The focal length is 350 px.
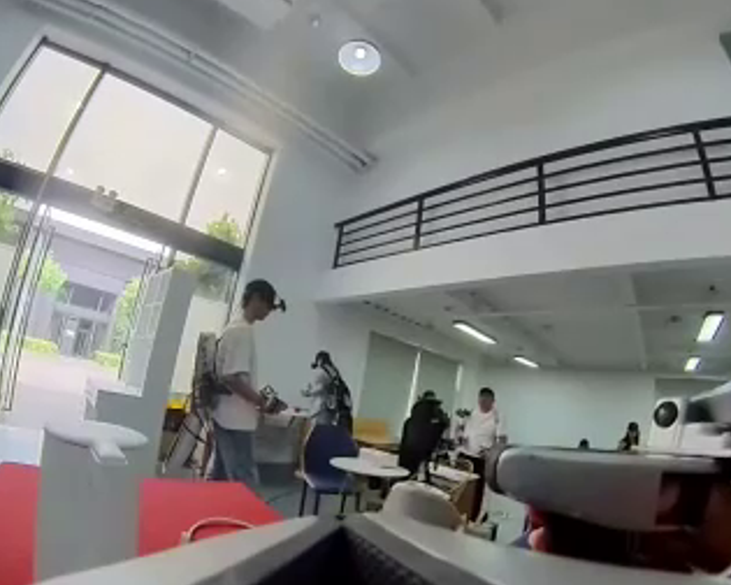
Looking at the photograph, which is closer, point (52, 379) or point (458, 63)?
point (52, 379)

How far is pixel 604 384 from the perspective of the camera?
5747 millimetres

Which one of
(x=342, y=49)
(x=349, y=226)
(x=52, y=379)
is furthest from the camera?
(x=349, y=226)

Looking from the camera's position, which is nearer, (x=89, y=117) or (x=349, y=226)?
(x=89, y=117)

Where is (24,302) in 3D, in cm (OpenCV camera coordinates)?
(-333.1, -1.7, 253.2)

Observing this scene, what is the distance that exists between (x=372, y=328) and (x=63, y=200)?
4389 millimetres

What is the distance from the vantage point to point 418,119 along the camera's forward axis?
15.379ft

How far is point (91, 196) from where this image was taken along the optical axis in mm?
3008

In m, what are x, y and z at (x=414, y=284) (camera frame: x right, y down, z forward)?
(0.516, -0.090, 3.717)

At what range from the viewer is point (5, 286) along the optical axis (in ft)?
7.663

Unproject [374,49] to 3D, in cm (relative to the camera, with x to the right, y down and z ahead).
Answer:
(14.8, -270.1, 358.4)

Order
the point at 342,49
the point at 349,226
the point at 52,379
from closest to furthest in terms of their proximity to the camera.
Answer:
the point at 52,379 < the point at 342,49 < the point at 349,226

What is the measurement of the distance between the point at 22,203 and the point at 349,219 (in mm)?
3919

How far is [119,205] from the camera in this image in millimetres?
3205

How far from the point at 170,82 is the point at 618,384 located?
8.240 m

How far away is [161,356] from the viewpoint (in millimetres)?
2398

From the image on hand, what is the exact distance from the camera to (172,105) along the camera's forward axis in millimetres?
3764

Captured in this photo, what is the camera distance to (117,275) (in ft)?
10.725

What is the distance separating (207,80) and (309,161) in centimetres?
172.1

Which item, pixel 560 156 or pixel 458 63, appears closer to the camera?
pixel 560 156

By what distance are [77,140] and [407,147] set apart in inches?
156.30

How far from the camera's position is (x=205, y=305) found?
3.803 metres

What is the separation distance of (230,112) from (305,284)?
2.383m
